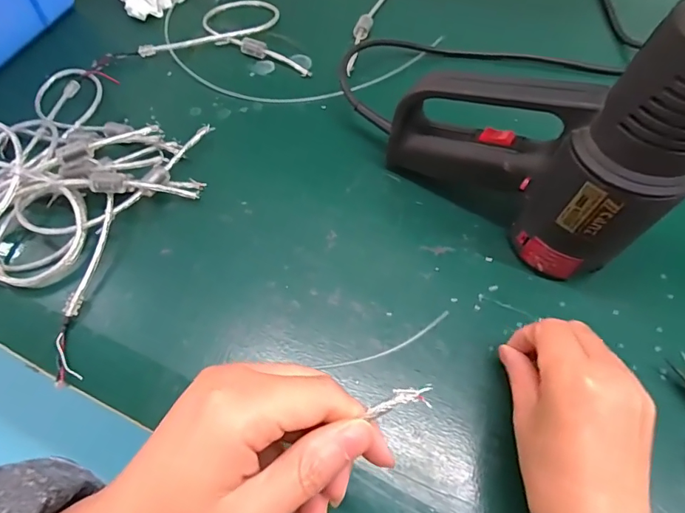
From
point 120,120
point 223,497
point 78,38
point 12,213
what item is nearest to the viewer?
point 223,497

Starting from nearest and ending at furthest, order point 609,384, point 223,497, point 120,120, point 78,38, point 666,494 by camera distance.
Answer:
point 223,497
point 609,384
point 666,494
point 120,120
point 78,38

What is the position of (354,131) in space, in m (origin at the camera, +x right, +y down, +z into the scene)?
(0.010, -0.117, 0.405)

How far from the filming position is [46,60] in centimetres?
45.2

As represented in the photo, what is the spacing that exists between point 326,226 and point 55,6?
42.5 centimetres

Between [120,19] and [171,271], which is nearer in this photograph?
[171,271]

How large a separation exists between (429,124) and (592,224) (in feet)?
0.436

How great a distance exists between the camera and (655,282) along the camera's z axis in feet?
1.130

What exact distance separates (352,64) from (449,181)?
0.167 m

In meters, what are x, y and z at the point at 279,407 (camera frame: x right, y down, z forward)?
(-0.024, 0.055, 0.161)

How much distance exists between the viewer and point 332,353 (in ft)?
1.007

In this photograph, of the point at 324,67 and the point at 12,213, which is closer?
the point at 12,213

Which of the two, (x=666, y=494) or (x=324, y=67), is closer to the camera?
(x=666, y=494)

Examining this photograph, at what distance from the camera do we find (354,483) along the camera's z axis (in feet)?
0.896

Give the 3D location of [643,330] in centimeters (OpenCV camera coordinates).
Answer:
(20.4, 5.0, 32.5)

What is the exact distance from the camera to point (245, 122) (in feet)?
1.343

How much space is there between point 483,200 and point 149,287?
273 mm

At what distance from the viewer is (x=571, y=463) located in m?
0.224

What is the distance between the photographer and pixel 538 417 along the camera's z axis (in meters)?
0.243

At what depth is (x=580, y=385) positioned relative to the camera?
8.94 inches

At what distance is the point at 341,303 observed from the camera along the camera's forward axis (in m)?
0.325

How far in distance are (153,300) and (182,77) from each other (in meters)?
0.248

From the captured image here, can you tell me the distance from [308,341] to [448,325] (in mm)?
100
